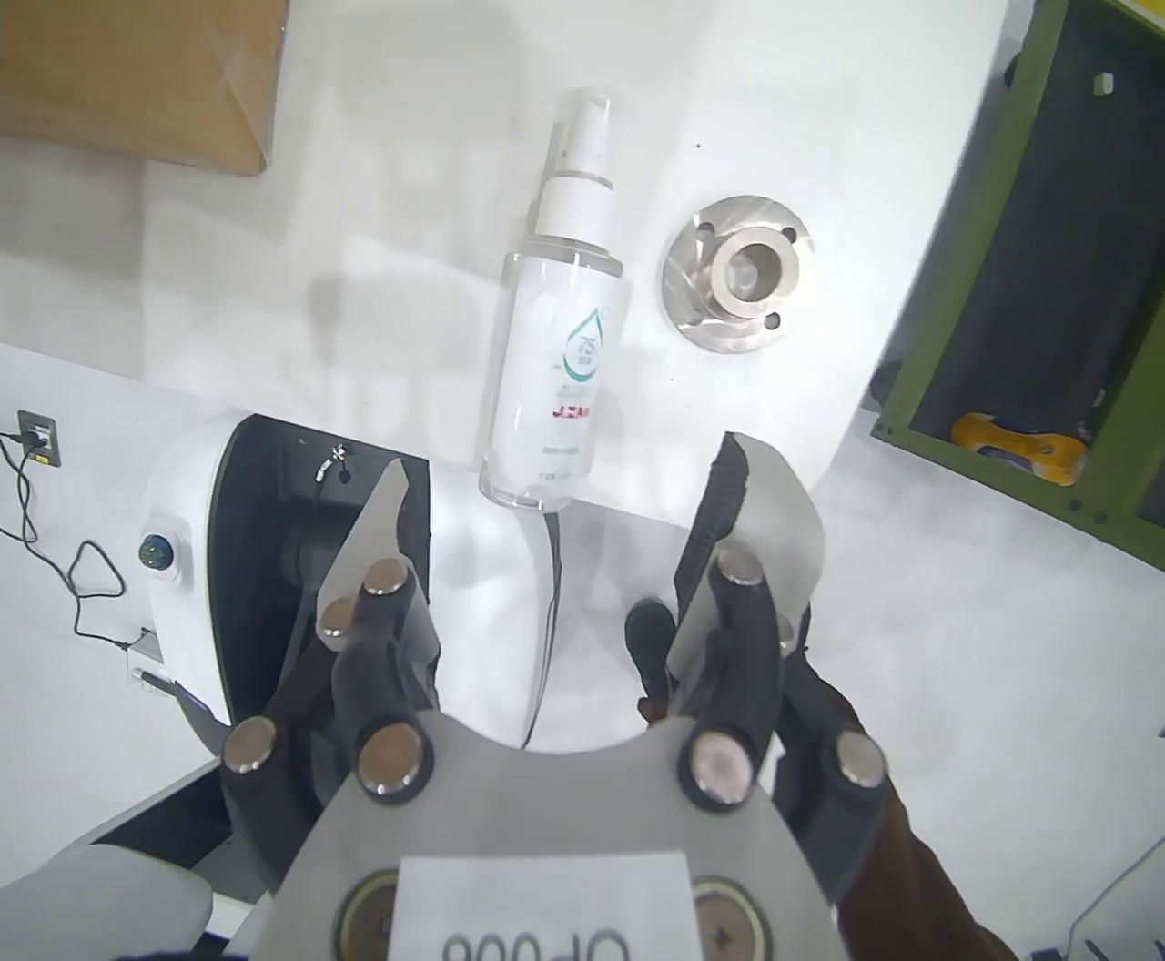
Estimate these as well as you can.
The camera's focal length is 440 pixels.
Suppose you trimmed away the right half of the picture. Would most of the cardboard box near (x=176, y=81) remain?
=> yes
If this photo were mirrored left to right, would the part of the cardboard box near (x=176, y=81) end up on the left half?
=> no
